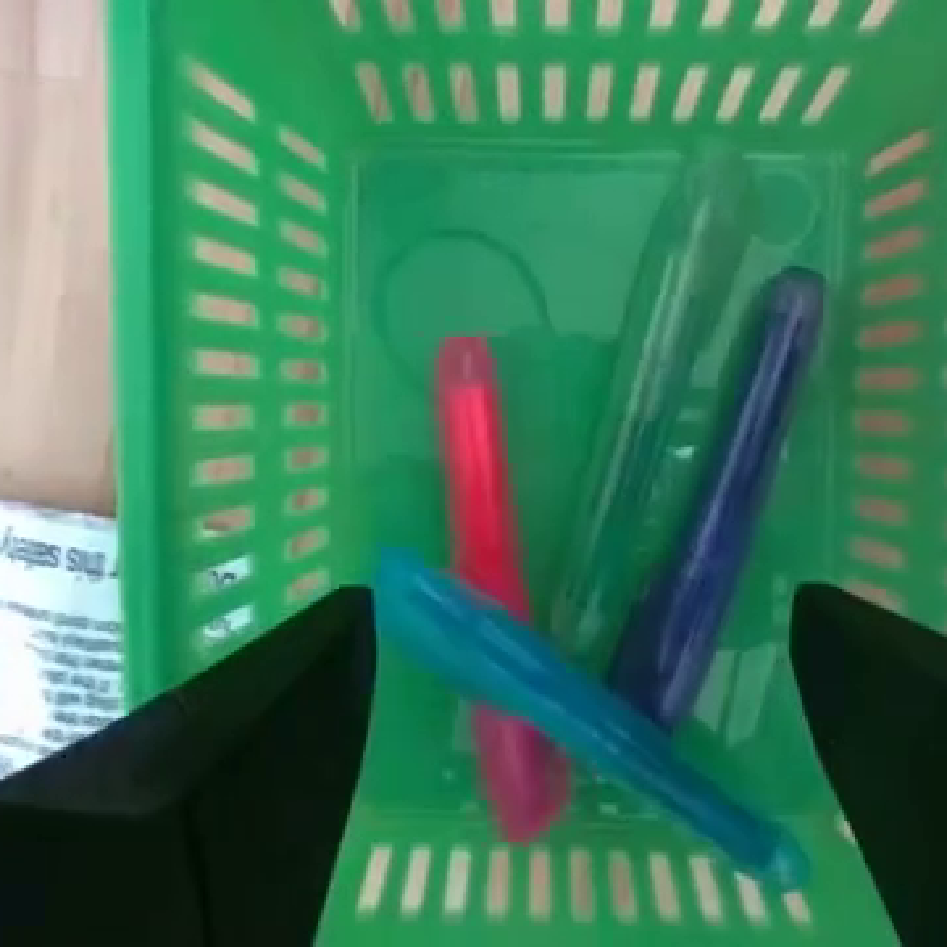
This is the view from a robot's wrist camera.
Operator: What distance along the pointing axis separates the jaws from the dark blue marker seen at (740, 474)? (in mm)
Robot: Looks like 38 mm.
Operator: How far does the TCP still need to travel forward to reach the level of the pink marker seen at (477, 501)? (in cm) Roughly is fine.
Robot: 4 cm along the approach axis.
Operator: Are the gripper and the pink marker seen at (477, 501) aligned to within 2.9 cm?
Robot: Yes.
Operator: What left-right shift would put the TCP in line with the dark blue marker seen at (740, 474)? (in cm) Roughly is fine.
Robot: 3 cm right, roughly.
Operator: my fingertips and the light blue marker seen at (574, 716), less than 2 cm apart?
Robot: No.
